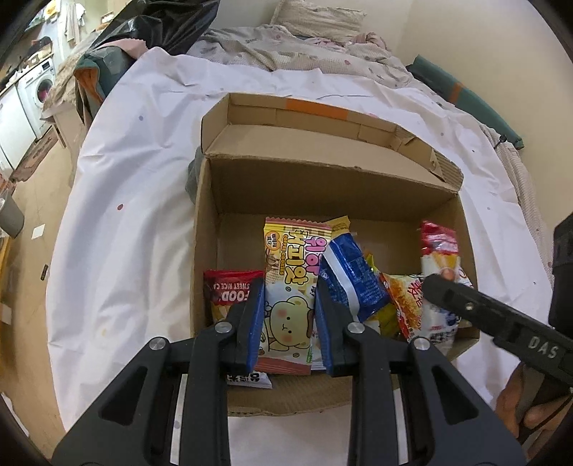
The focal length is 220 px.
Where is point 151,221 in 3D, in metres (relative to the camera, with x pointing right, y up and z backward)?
(-0.176, 0.011, -0.247)

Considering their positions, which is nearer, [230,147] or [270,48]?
[230,147]

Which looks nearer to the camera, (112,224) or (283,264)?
(283,264)

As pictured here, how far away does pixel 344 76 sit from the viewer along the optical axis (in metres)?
0.635

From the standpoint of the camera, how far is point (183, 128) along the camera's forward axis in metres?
0.349

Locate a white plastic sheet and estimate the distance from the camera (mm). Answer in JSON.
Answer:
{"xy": [143, 179], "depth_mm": 275}

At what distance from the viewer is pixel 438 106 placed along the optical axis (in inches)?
24.95

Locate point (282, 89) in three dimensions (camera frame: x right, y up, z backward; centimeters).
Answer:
(-1.6, 40.2, -54.2)

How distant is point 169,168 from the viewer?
30.3 centimetres

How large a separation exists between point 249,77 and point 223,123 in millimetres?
446

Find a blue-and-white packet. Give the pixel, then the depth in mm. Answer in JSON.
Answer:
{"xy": [349, 276], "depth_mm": 184}

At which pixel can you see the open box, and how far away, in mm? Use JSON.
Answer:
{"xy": [322, 186], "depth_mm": 200}

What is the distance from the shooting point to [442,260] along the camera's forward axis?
12.8cm

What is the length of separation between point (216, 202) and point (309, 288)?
0.142 metres

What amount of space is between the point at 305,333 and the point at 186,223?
0.215 m

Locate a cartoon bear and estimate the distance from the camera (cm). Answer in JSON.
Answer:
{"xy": [290, 287], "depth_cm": 11.1}

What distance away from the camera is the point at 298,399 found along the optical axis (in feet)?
0.407

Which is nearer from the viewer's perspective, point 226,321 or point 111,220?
point 226,321

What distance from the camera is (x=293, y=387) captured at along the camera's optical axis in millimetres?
145

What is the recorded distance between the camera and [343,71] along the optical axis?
2.068 ft

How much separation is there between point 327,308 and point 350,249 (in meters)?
0.111
